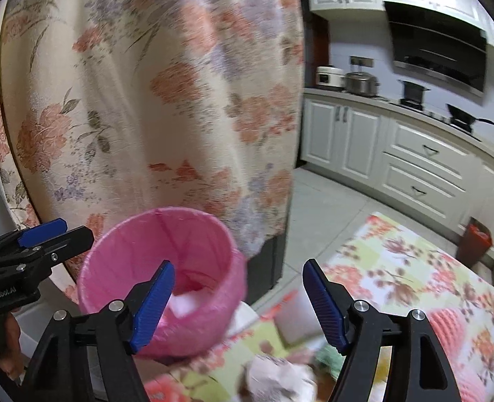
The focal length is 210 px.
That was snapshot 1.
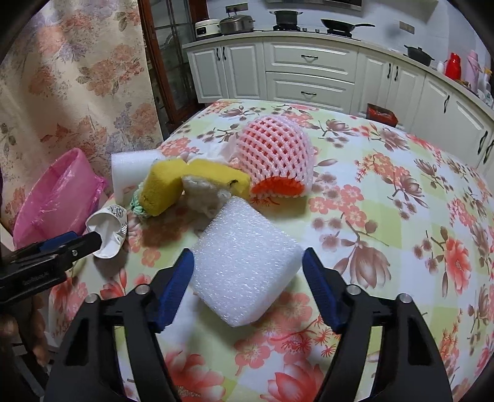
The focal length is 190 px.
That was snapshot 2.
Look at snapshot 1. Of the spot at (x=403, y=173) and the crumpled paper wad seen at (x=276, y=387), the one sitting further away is the spot at (x=403, y=173).
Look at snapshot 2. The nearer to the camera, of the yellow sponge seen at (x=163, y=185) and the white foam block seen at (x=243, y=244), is the white foam block.
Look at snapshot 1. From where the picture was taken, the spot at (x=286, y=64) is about 17.2 inches away.
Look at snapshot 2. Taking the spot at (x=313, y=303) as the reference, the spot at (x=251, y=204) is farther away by 2.9 inches.
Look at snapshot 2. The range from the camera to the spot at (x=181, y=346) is 5.0 inches.
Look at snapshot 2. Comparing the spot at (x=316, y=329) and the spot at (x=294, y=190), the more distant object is the spot at (x=294, y=190).
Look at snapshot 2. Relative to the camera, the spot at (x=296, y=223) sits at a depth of 7.6 inches.
